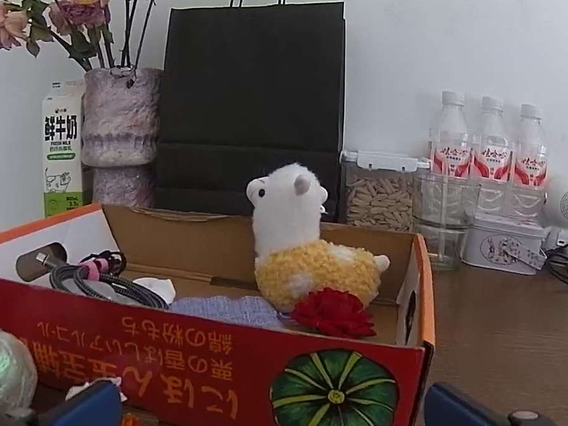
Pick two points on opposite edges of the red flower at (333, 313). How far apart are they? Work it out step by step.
True size ≈ 5.8 cm
Opposite edges: (294, 305), (372, 321)
Size in pixels = √((372 - 294)² + (321 - 305)²) = 80 px
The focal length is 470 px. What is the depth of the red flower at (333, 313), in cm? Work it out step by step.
Distance from the camera = focal length · true size / size in pixels = 470 · 5.8 / 80 = 34.1 cm
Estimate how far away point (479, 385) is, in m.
0.293
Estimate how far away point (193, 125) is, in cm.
61.2
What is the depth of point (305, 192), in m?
0.361
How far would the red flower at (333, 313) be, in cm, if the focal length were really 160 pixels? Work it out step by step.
Distance from the camera = focal length · true size / size in pixels = 160 · 5.8 / 80 = 11.6 cm
